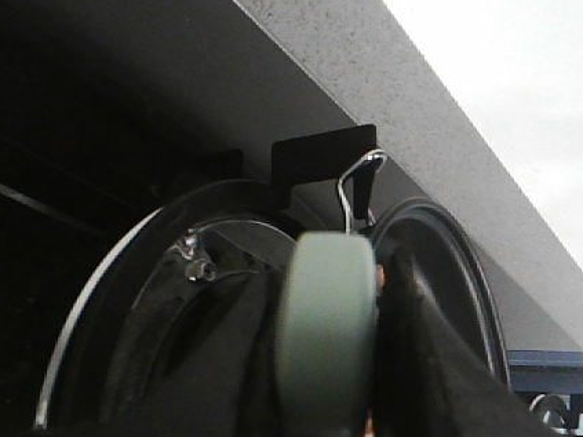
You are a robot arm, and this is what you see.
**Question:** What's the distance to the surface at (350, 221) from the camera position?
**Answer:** 0.255 meters

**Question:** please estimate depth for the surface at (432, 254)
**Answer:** 0.286 meters

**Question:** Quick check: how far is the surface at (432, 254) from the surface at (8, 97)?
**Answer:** 0.172 meters

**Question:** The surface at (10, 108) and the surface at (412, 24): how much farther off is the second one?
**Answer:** 0.234 meters

